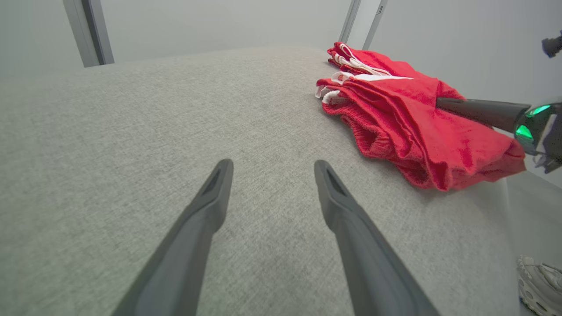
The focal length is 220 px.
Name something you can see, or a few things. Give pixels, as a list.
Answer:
- white shoe [540,281]

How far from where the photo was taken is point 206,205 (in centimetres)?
7.9

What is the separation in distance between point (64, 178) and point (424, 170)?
0.839 ft

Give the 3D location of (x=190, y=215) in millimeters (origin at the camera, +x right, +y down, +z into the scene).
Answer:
(-31, 22, 75)

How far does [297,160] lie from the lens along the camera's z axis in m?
0.17

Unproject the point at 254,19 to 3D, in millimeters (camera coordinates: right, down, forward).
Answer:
(-85, -437, 705)

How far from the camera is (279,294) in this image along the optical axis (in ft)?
0.33

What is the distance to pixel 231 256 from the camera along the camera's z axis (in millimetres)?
108

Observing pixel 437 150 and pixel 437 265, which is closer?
pixel 437 265

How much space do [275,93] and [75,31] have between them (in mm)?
494

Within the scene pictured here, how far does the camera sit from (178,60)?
0.28 meters

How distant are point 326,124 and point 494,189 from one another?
0.18m

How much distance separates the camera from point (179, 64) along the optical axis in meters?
0.27

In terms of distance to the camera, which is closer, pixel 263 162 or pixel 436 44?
pixel 263 162

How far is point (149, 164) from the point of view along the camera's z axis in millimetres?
139

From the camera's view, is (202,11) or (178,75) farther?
(202,11)

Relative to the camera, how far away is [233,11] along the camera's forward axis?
645 mm

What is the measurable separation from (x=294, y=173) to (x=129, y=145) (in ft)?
0.39
